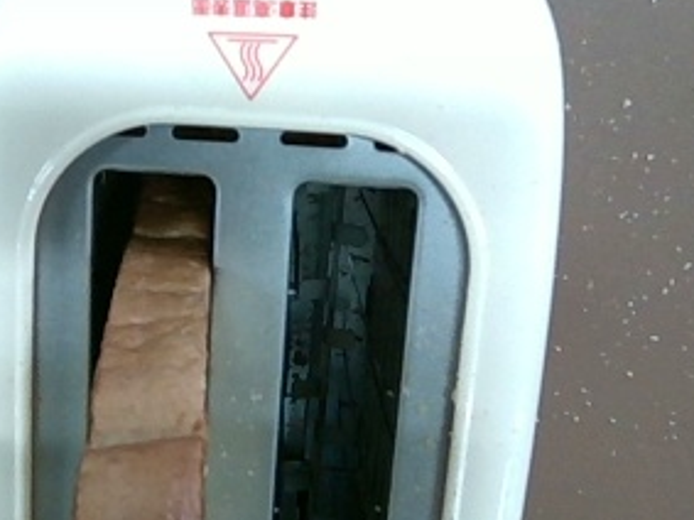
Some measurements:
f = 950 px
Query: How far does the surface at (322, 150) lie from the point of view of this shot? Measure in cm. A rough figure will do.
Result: ~19 cm.
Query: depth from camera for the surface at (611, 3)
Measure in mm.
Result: ~345 mm.
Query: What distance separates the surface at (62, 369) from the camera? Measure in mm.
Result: ~199 mm.
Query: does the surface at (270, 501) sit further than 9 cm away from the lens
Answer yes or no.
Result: Yes.
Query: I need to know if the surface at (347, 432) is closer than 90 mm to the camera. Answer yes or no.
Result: No.
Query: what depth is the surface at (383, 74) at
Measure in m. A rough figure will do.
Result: ~0.18 m.
